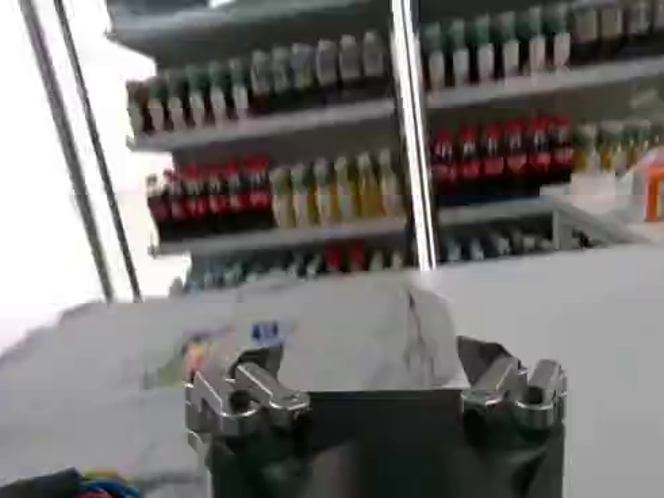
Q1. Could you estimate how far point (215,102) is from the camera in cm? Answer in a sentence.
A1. The image puts point (215,102) at a depth of 138 centimetres.

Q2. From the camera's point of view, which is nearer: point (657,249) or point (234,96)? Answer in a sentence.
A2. From the camera's viewpoint, the closer of point (657,249) and point (234,96) is point (657,249).

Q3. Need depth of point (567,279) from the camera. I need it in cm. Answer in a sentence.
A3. Point (567,279) appears at a camera distance of 49 centimetres.

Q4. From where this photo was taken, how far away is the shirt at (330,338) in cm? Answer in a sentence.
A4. The image puts the shirt at (330,338) at a depth of 44 centimetres.

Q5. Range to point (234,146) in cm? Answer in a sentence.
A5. The camera depth at point (234,146) is 146 centimetres.

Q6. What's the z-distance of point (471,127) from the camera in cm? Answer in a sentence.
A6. From the lens, point (471,127) is about 130 centimetres away.

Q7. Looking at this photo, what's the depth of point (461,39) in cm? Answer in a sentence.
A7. Relative to the camera, point (461,39) sits at a depth of 119 centimetres.

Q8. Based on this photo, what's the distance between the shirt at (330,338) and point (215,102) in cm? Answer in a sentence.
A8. The vector from the shirt at (330,338) to point (215,102) has a length of 114 centimetres.

